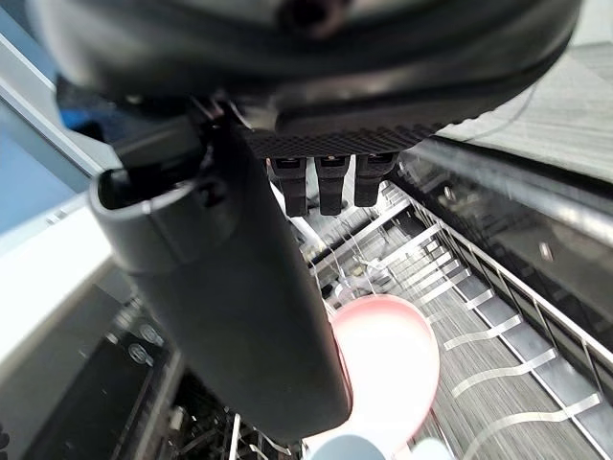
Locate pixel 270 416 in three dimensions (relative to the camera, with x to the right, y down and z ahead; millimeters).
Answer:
(-10, 46, 72)

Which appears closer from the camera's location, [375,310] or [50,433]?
[50,433]

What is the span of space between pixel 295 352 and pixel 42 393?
22.4 cm

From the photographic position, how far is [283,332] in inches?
2.45

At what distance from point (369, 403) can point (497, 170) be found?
276mm

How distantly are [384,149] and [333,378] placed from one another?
0.065 meters

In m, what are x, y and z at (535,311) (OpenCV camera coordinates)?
(0.201, 0.069, 0.256)

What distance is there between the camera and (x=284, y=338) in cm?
6.3

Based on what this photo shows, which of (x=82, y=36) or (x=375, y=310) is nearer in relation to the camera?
(x=82, y=36)

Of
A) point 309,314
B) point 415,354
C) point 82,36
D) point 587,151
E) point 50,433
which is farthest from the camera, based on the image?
point 415,354

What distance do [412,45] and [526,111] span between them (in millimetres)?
176

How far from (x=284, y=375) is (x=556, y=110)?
0.188 metres

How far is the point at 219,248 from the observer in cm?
5.1

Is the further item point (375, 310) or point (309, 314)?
point (375, 310)

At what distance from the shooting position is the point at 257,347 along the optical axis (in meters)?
0.062

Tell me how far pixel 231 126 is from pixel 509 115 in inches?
7.78

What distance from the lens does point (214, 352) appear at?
0.199ft

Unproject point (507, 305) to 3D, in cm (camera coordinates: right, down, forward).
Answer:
(21.3, 7.7, 31.2)

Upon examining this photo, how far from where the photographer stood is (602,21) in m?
0.166

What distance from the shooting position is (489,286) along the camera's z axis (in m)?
0.331

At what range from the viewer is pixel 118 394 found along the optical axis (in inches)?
9.04

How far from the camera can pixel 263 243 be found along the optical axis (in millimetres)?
55

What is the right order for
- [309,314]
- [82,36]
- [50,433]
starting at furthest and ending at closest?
[50,433]
[309,314]
[82,36]
